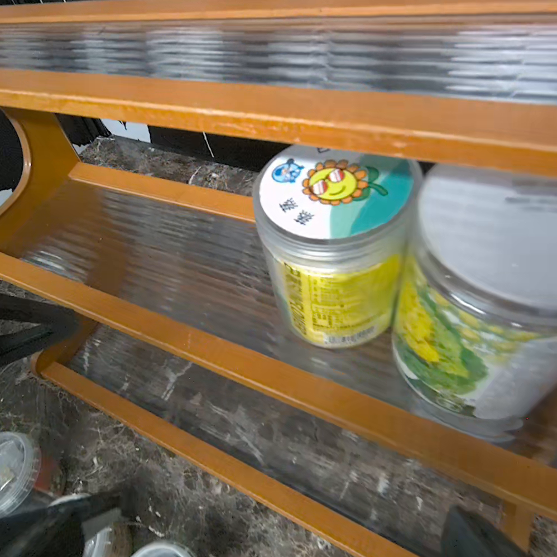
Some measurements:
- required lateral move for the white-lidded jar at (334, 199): right
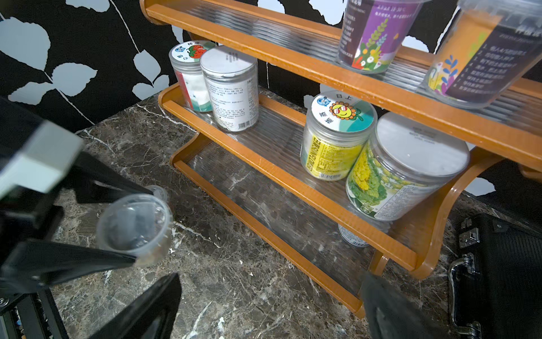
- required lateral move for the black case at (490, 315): right
